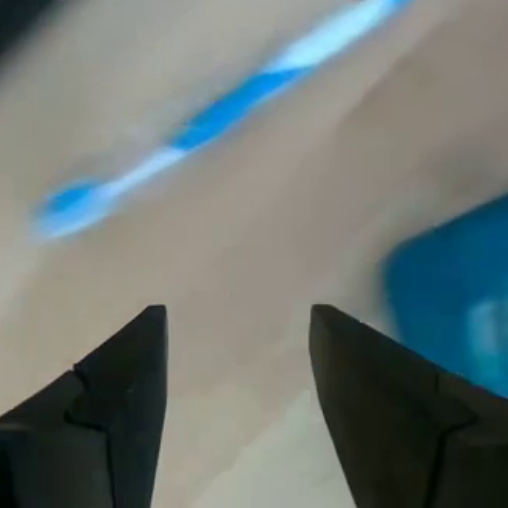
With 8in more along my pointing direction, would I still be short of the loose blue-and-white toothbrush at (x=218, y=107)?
no

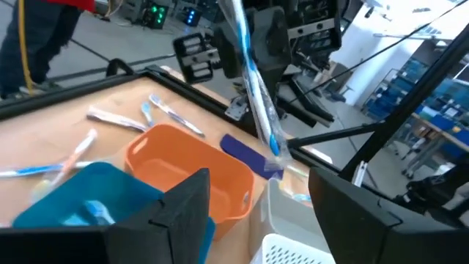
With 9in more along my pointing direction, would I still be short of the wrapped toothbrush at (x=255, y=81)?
no

